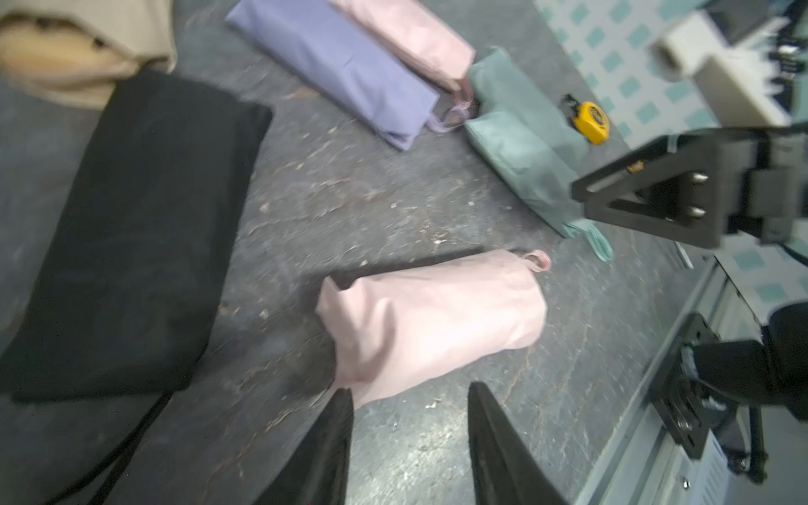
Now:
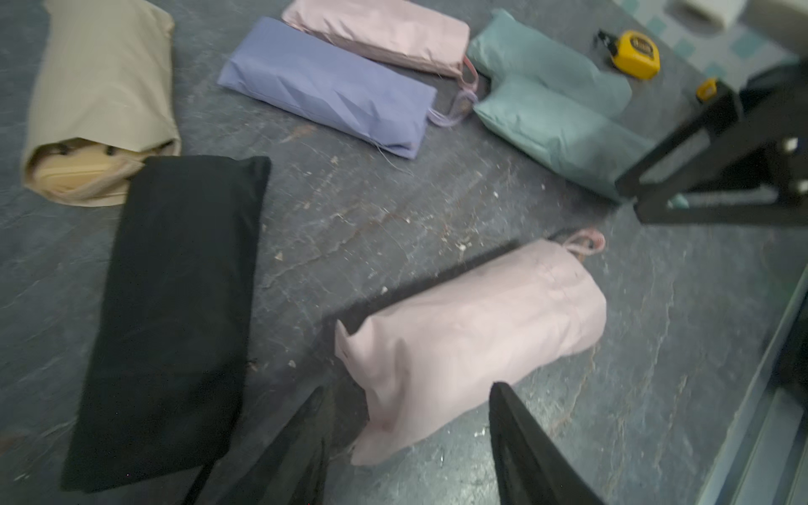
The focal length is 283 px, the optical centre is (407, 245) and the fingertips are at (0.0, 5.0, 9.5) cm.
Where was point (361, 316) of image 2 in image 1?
[345, 278]
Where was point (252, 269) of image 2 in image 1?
[240, 212]
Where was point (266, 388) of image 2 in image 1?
[233, 333]
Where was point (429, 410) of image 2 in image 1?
[405, 368]
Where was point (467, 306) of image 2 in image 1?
[447, 285]
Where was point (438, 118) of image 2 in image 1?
[434, 121]
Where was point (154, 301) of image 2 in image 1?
[137, 215]
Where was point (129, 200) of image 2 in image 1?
[111, 104]
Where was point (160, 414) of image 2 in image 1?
[128, 331]
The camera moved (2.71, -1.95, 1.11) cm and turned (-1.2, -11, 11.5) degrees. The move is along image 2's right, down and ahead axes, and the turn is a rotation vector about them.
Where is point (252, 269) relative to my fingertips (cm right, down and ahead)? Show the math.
Match in image 1: (240, 212)
Lens distortion: small
Corrected for the turn = (240, 212) rotated by (1.2, 11, -11.5) degrees = (303, 235)
Parallax in x = 303 - 252 = 51 px
Pixels from centre = 303 - 407 = -104 px
Depth = (focal length × move right - pixels from centre × move ahead) / parallax = (283 × 2.71 - (-104) × 1.11) / 51 = (766.93 - (-115.44)) / 51 = 882.37 / 51 = 17.3 cm
Right of the camera = (x - centre x) × depth / focal length = (252 - 407) × 17.3 / 283 = -9.5 cm
Down from the camera = (y - centre y) × depth / focal length = (269 - 245) × 17.3 / 283 = 1.5 cm
From the fingertips = (right, down, depth) - fingertips = (-9.5, 1.5, 17.3) - (0.0, 5.0, 9.5) = (-9.5, -3.5, 7.8) cm
Between the fingers? no
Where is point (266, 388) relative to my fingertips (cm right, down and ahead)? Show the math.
Match in image 1: (233, 333)
Lens distortion: small
Corrected for the turn = (233, 333) rotated by (1.2, 11, -11.5) degrees = (319, 344)
Parallax in x = 319 - 266 = 53 px
Pixels from centre = 319 - 407 = -88 px
Depth = (focal length × move right - pixels from centre × move ahead) / parallax = (283 × 2.71 - (-88) × 1.11) / 53 = (766.93 - (-97.68)) / 53 = 864.61 / 53 = 16.3 cm
Right of the camera ≈ -8.2 cm
Down from the camera ≈ 7.8 cm
From the fingertips = (right, down, depth) - fingertips = (-8.2, 7.8, 16.3) - (0.0, 5.0, 9.5) = (-8.2, 2.8, 6.8) cm
Between the fingers? no
